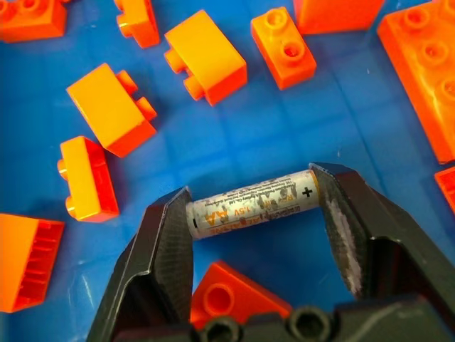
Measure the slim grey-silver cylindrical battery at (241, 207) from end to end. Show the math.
Physical size ≈ 4.6 cm
Edge pixels: (187, 222), (316, 187)
Size in pixels = √((316 - 187)² + (222 - 187)²) = 134 px
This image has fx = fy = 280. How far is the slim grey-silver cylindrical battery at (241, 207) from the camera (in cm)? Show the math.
Distance from the camera = focal length × physical size / size in pixels = 280 × 4.6 / 134 = 9.6 cm
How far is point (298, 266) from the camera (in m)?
0.103
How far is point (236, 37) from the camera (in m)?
0.128
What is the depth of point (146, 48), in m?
0.131
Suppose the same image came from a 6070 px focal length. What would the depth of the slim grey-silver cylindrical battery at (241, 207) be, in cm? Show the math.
Distance from the camera = focal length × physical size / size in pixels = 6070 × 4.6 / 134 = 208.4 cm
